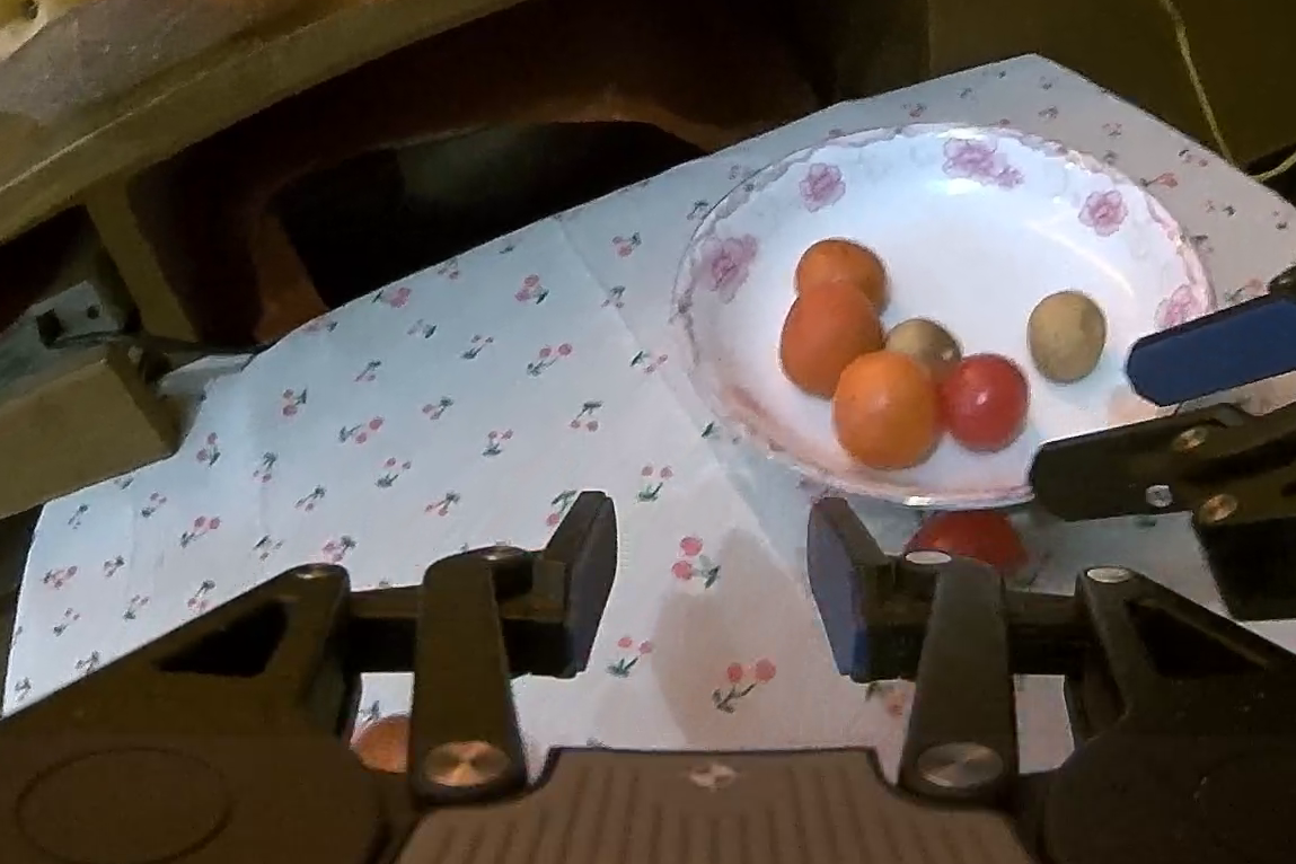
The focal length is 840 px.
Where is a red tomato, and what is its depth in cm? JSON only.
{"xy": [982, 394], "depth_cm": 23.2}
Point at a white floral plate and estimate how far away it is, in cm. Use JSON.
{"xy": [982, 221], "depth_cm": 31.9}
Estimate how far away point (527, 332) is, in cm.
33.0
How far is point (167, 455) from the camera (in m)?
0.30
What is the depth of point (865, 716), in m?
0.20
